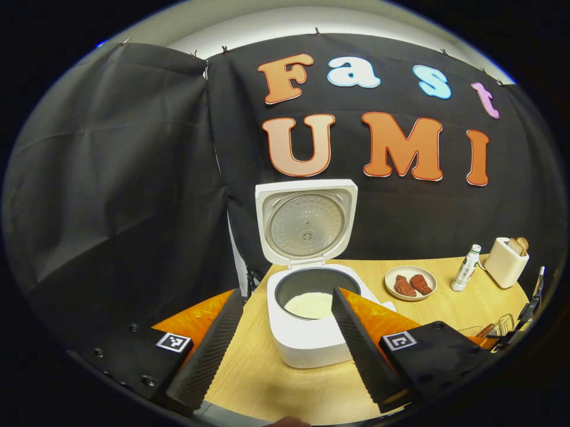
**Question:** How far does the spot at (355, 87) lie from the point of view of this shot, in cm? No need to be exact. Number only.
**Answer:** 59

**Question:** What is the distance between the camera and the spot at (437, 284), in cm? No need to be exact. Number only.
**Answer:** 47

**Question:** I'd like the distance from the camera to the spot at (301, 119). Use cm. No need to be exact. Number only.
**Answer:** 74

**Question:** Distance of the spot at (264, 177) from the lens, in cm? No need to be exact. Number only.
**Answer:** 93

**Question:** From where this photo was taken, how far away is the spot at (314, 337), in cm? No need to be exact. Number only.
**Answer:** 24

